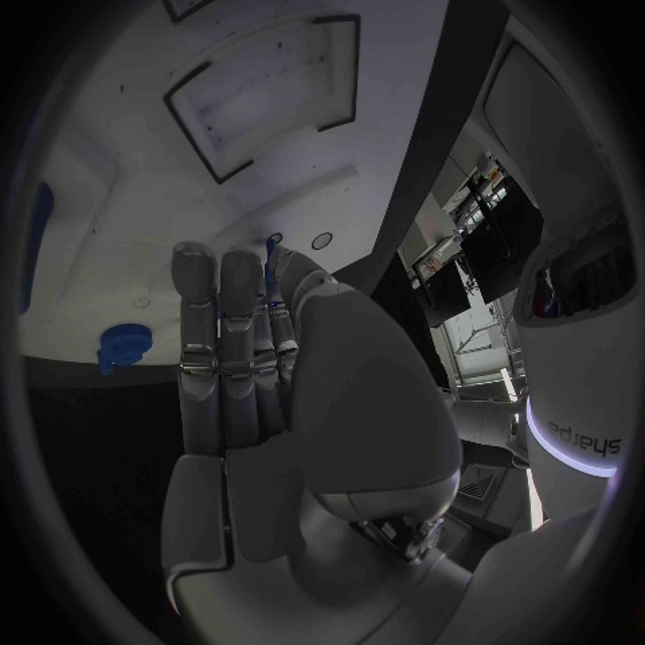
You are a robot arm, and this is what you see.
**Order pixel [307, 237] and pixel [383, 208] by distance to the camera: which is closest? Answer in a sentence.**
Pixel [307, 237] is closer.

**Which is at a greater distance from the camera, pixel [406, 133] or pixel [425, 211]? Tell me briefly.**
pixel [425, 211]

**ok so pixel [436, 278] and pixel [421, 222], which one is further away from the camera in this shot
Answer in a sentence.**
The more distant is pixel [436, 278].

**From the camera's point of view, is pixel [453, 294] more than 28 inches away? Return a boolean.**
True

